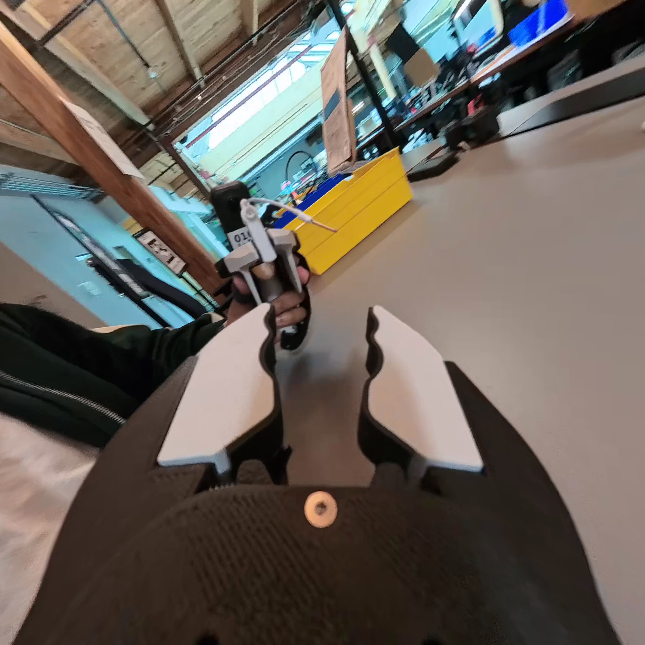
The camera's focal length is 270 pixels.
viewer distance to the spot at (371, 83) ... 1.40 m.
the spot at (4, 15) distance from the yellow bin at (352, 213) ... 4.09 m.
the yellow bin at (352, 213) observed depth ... 0.54 m.
